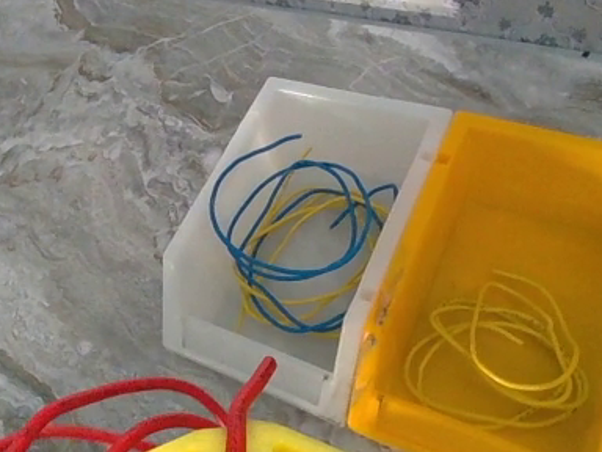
Depth reading at point (504, 320)? I need it in cm. Roughly is fine.
36 cm
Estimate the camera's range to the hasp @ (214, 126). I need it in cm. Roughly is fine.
I can't tell, because I don't see any hasp.
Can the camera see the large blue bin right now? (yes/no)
no
For this image, determine the depth of the white bin @ (308, 116). I need it in cm. Roughly is fine.
39 cm
Could you estimate how much farther point (190, 96) is from the camera than point (270, 277)? I need it in cm. Roughly is fine.
16 cm
